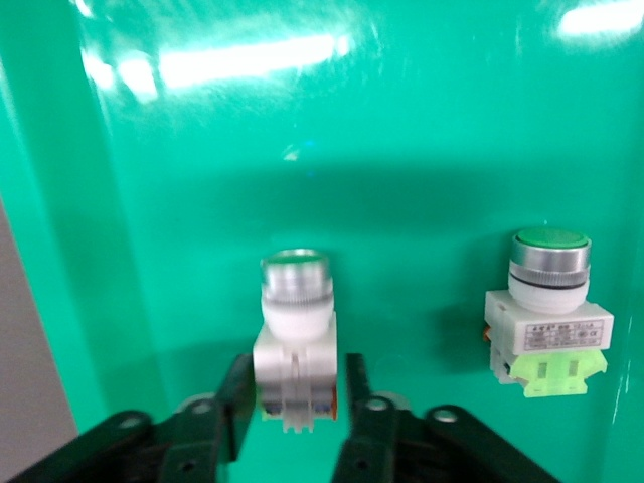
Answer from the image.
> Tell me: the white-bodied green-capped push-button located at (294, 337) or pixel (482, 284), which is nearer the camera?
The white-bodied green-capped push-button located at (294, 337) is nearer.
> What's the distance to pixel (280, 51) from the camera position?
It's roughly 5.6 inches from the lens.
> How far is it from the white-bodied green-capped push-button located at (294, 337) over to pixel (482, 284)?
Best guess: 3.4 inches.
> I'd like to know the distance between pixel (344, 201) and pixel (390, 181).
Roughly 0.8 inches in a straight line.
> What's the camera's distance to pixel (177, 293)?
Maybe 6.6 inches.
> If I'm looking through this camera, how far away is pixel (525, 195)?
Estimated at 6.2 inches.
